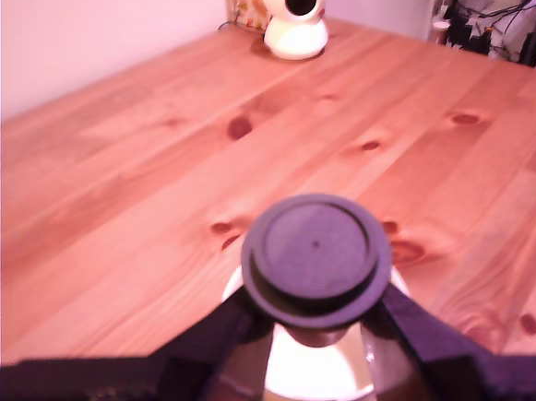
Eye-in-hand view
Determine whether the dark round capsule is narrower than 0.6 inches. True or false? False
